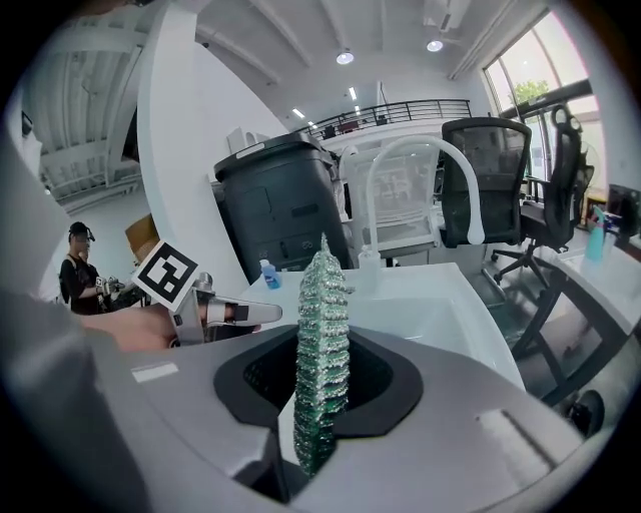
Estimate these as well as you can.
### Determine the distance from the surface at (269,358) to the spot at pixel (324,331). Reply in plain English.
The spot at pixel (324,331) lies at a distance from the surface at (269,358) of about 3.2cm.

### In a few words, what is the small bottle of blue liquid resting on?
the white table

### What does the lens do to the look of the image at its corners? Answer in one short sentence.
The wide fisheye view is bent and fades to black at the corners.

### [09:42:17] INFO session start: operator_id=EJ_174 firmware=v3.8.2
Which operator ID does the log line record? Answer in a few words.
EJ_174

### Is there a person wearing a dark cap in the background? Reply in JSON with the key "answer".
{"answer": "yes"}

